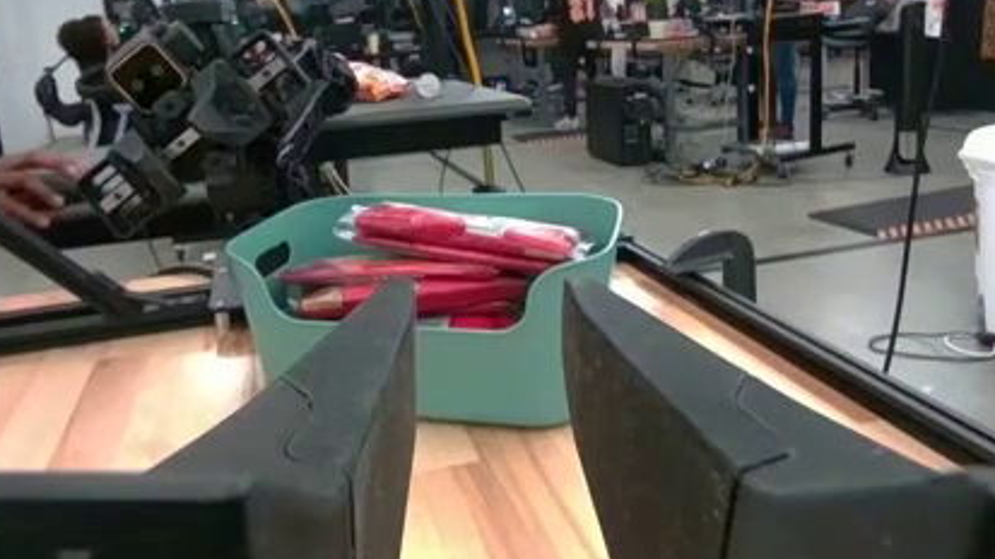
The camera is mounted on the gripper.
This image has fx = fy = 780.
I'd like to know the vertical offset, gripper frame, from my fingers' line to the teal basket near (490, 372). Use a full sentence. Relative to where the jaws point in the wrist view, the teal basket near (490, 372) is 235 mm down.
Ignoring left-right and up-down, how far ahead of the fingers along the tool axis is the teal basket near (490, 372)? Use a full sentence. Looking down the gripper's axis, the fingertips are behind the teal basket near (490, 372) by 322 mm.
